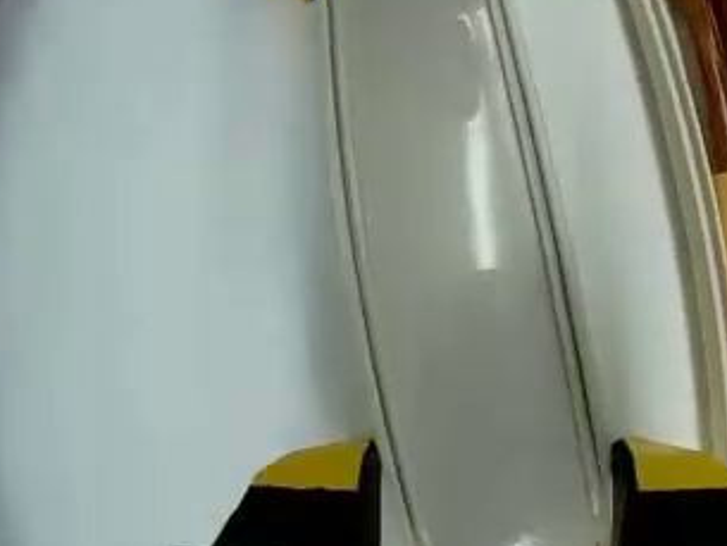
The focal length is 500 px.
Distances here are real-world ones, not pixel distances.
Prompt: Estimate the distance that separates pixel <389, 416> and pixel <380, 313>.
Response: About 2.6 cm

Prompt: what is distance of pixel <98, 196> to the camera
Response: About 15.8 cm

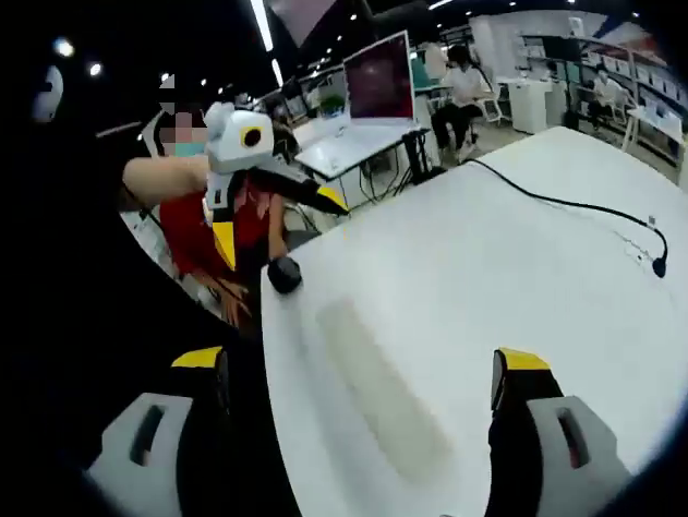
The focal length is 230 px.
Prompt: Estimate the distance that separates pixel <387, 348> and pixel <359, 448>.
Response: About 12.8 cm

Prompt: what is distance of pixel <465, 99> to the camera
Response: About 153.3 cm

